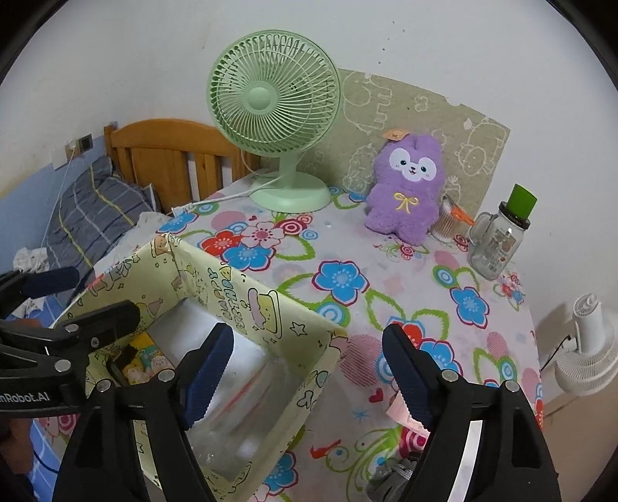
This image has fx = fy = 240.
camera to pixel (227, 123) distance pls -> 0.318 m
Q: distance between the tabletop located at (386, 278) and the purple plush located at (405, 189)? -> 0.164 m
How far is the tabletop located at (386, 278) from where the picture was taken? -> 0.339 m
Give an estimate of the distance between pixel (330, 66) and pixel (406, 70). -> 0.224 m
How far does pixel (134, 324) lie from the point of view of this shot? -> 0.104 m
